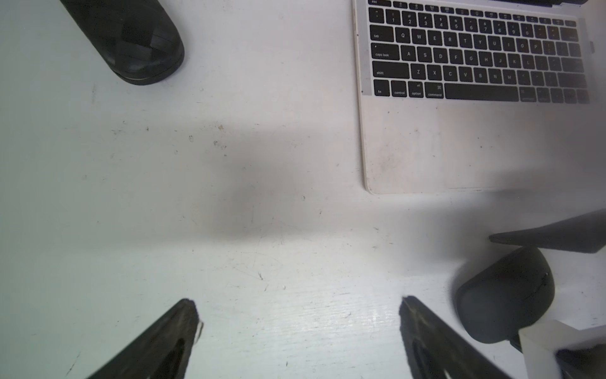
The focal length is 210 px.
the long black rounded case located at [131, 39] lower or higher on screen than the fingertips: Higher.
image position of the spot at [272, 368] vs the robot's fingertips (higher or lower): Lower.
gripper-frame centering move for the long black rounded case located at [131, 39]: Left: 12.7 cm / up: 10.8 cm.
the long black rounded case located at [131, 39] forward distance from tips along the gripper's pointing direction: 12.7 cm.
